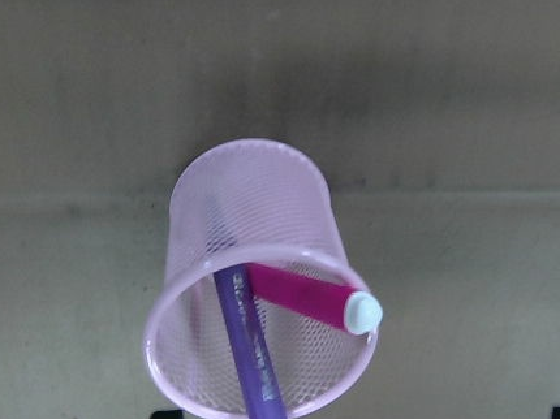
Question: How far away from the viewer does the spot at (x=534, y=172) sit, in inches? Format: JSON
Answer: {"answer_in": 14.2}

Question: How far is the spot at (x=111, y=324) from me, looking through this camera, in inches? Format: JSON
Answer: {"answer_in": 13.6}

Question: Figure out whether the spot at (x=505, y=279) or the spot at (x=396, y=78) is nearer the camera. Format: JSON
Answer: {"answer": "spot at (x=396, y=78)"}

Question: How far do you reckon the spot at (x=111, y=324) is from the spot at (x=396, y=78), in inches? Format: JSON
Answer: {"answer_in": 8.2}

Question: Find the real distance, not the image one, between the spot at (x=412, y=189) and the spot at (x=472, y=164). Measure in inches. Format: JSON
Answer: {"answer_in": 1.5}

